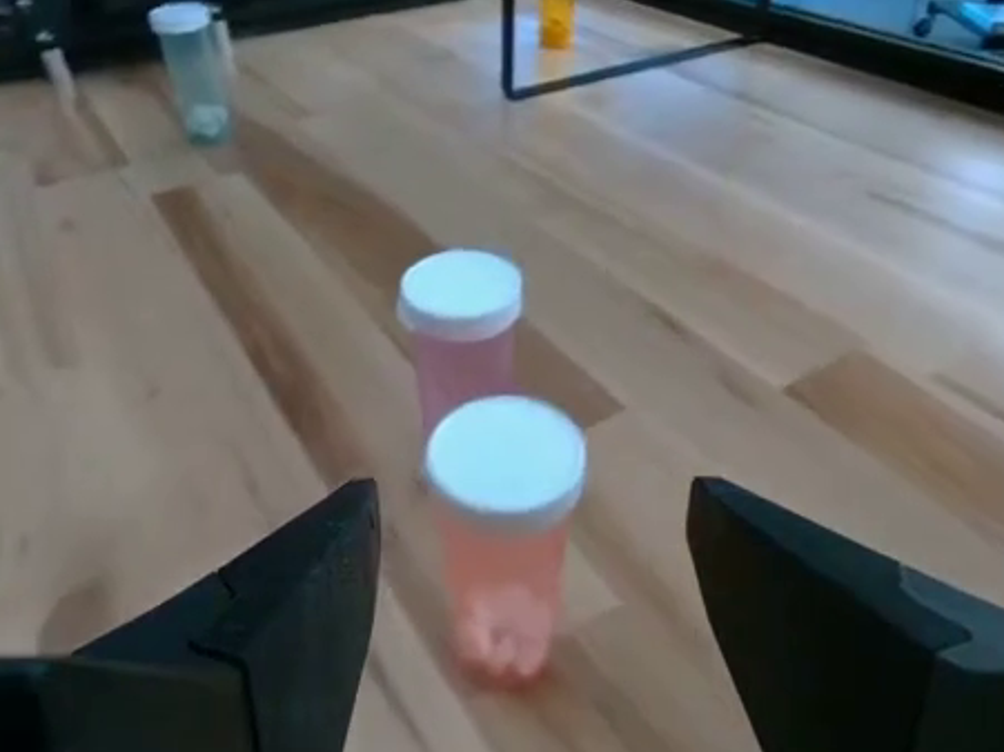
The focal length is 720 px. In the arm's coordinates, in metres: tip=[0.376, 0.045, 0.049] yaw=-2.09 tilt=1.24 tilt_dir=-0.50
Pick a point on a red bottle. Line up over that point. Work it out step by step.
Red bottle: at (506, 541)
Spot straight below the gripper: (547, 524)
Offset right in the image ~ -0.006 m
Offset up in the image ~ 0.001 m
Image right, in the arm's axes = (cos(yaw), sin(yaw)) = (cos(-2.09), sin(-2.09)) = (-0.496, -0.868)
Image up, in the arm's axes = (-sin(yaw), cos(yaw)) = (0.868, -0.496)
Move = offset right * image right + offset up * image up = -0.006 * (-0.496, -0.868) + 0.001 * (0.868, -0.496) = (0.004, 0.005) m
New position = tip + move = (0.376, 0.045) + (0.004, 0.005) = (0.380, 0.050) m
Distance to move = sqrt(0.004**2 + 0.005**2) = 0.006 m
Lined up to begin with (within 0.02 m)? 0.006 < 0.02, so yes
